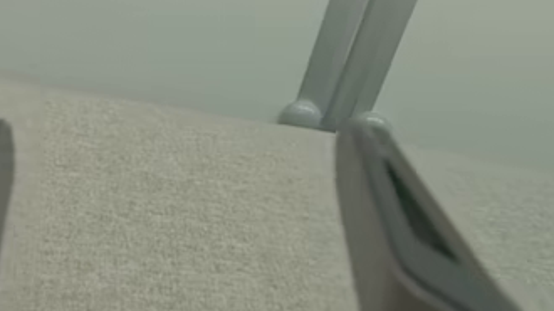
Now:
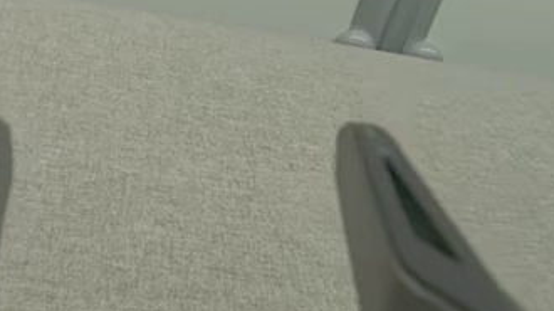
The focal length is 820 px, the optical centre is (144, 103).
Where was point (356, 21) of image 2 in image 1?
[303, 93]
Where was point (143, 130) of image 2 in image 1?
[64, 229]
